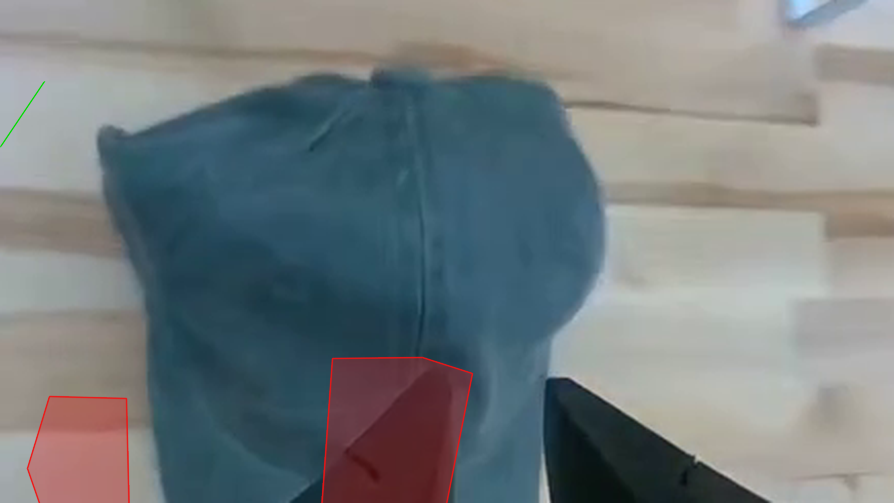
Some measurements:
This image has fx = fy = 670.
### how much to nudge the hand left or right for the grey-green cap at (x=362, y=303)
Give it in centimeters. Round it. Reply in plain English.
My estimate is 3 centimeters left.

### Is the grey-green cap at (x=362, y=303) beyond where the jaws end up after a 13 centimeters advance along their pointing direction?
nope

